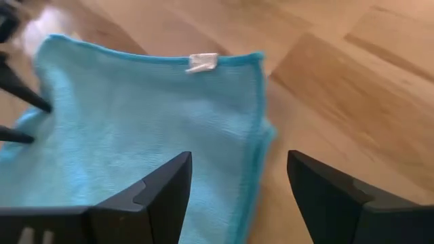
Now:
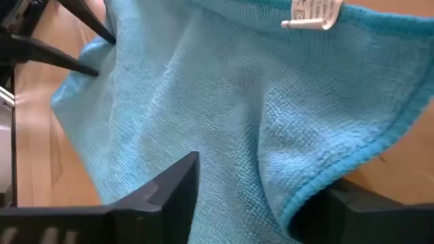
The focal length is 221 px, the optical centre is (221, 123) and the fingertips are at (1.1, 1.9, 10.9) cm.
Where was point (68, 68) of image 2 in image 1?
[3, 139]
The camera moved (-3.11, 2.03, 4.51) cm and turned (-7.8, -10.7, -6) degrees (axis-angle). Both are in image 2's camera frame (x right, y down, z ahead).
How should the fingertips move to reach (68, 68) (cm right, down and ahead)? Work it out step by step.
Same point in image 1: (3, 139)
Lens distortion: small, but the parallax is too slight for a reliable depth
Depth: about 22.6 cm
Right of the camera: about -15.8 cm
Down from the camera: about -5.7 cm
From the fingertips = (right, down, depth) - fingertips = (-15.8, -5.7, 22.6) - (1.1, 1.9, 10.9) = (-16.9, -7.6, 11.7) cm
Between the fingers? no
